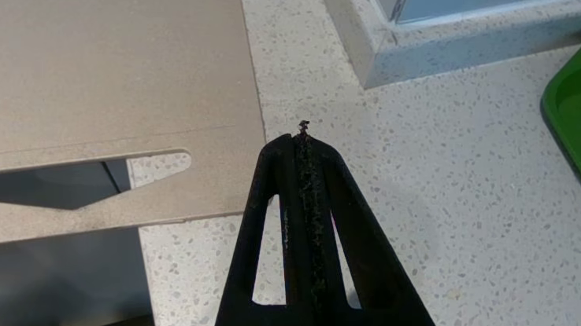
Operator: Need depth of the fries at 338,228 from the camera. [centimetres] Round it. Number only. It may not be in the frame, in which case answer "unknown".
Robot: unknown
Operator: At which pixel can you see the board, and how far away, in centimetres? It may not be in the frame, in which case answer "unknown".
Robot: 68,42, 36cm
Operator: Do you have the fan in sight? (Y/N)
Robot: N
